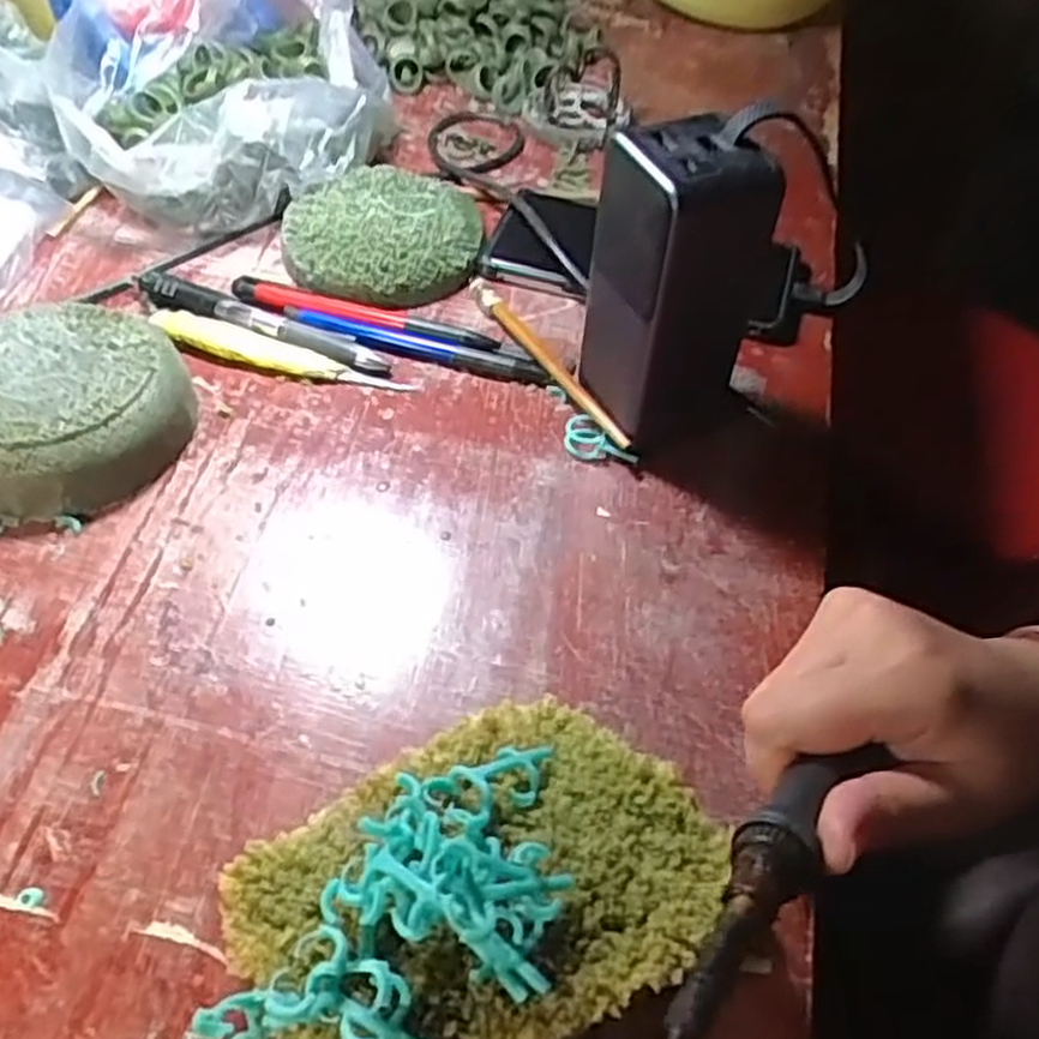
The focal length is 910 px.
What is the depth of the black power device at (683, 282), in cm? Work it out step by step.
Edge pixels: (704, 114), (650, 451)
Actual span across the view ≈ 14.2 cm
Span in the image = √((704 − 650)² + (451 − 114)²) = 341 px
Distance from the camera = focal length × actual span / span in the image = 910 × 14.2 / 341 = 37.9 cm
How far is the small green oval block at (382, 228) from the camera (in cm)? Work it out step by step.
Edge pixels: (281, 236), (484, 236)
Actual span across the view ≈ 11.0 cm
Span in the image = 484 − 281 = 203 px
Distance from the camera = focal length × actual span / span in the image = 910 × 11.0 / 203 = 49.3 cm
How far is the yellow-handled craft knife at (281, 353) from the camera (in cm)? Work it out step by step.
Edge pixels: (159, 309), (406, 391)
Actual span across the view ≈ 12.6 cm
Span in the image = √((406 − 159)² + (391 − 309)²) = 260 px
Distance from the camera = focal length × actual span / span in the image = 910 × 12.6 / 260 = 44.1 cm
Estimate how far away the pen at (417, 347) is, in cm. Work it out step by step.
Edge pixels: (295, 320), (547, 376)
Actual span across the view ≈ 12.8 cm
Span in the image = √((547 − 295)² + (376 − 320)²) = 258 px
Distance from the camera = focal length × actual span / span in the image = 910 × 12.8 / 258 = 45.1 cm
